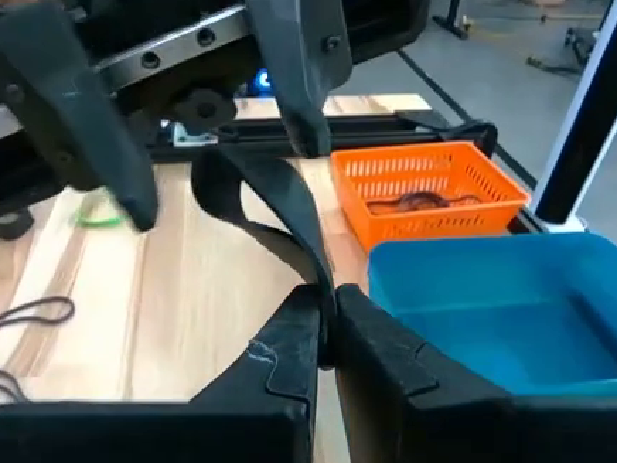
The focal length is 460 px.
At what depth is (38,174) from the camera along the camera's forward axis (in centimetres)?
16.4

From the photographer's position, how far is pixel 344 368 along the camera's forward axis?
0.089m

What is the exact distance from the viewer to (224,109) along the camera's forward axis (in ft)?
0.585

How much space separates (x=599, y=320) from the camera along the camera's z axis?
352 millimetres

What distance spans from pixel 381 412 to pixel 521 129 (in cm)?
284.8

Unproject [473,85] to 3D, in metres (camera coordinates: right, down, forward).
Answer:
(1.100, -0.975, 3.116)

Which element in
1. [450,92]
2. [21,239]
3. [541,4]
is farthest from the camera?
[541,4]

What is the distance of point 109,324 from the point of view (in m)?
0.339

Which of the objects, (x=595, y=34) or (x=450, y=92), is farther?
(x=595, y=34)

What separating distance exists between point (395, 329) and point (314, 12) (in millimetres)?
109

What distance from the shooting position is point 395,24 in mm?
174

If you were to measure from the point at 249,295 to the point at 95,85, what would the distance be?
10.56 inches

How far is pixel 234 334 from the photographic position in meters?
0.339

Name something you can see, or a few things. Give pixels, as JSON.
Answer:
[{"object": "black band", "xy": [263, 206]}]

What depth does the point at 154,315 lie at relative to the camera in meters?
0.349

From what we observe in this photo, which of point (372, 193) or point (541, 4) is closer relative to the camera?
point (372, 193)

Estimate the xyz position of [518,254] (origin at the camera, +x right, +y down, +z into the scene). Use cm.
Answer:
(15.8, 1.7, 35.3)

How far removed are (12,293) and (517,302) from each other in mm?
405
